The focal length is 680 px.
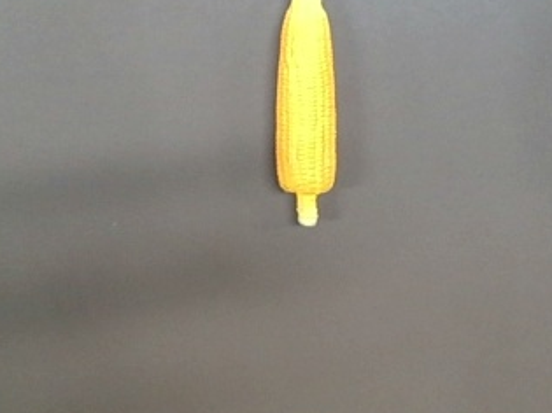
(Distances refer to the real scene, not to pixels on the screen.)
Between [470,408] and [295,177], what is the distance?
29.1cm

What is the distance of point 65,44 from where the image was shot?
581 millimetres

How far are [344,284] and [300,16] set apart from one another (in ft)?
0.80

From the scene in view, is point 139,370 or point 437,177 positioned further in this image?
point 139,370

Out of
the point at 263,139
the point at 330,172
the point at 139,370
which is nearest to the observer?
the point at 330,172

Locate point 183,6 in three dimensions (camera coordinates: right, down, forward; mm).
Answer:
(-78, -170, 570)

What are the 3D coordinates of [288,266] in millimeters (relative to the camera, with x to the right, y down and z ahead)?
(12, 55, 621)

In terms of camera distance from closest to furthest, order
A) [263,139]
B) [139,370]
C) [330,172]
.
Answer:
[330,172] → [263,139] → [139,370]

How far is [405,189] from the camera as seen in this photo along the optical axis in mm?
599

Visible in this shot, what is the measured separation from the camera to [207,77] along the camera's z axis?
58.4 centimetres

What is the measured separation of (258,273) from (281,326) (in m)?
0.06

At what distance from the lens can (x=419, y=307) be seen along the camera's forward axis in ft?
2.05

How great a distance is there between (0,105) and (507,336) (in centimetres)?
50.3

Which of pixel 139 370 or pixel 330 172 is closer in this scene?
pixel 330 172

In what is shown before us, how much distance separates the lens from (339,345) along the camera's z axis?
0.64m

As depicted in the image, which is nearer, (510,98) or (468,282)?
(510,98)

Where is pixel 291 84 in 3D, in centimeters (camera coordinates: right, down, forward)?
(1.3, -9.7, 53.8)

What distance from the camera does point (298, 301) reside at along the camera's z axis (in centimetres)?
62.9

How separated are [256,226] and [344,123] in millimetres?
121

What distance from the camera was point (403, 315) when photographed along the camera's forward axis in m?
0.63

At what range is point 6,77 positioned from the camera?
1.939 ft

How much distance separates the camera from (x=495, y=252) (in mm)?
609

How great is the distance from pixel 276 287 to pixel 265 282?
1.1 centimetres
